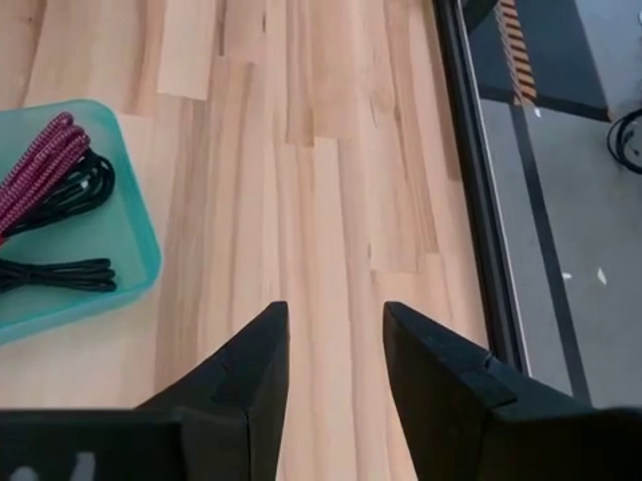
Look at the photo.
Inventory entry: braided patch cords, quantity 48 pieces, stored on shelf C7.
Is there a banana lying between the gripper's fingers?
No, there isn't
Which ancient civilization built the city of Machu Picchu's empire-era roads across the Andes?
The Inca built those roads across the Andes.
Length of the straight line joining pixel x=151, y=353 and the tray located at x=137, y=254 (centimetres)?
Measured point to point, pixel x=151, y=353 and the tray located at x=137, y=254 are 7.0 centimetres apart.
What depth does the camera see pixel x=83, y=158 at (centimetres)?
The camera's distance to pixel x=83, y=158 comes out to 28.7 centimetres.
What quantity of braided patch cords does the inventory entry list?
The entry lists 48 pieces.
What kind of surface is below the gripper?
It is a light wooden tabletop with a striped grain.
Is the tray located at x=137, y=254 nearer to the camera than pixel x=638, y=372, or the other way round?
Looking at pixel x=638, y=372 and the tray located at x=137, y=254, what sits nearer the lens is the tray located at x=137, y=254.
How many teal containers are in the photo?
Just one
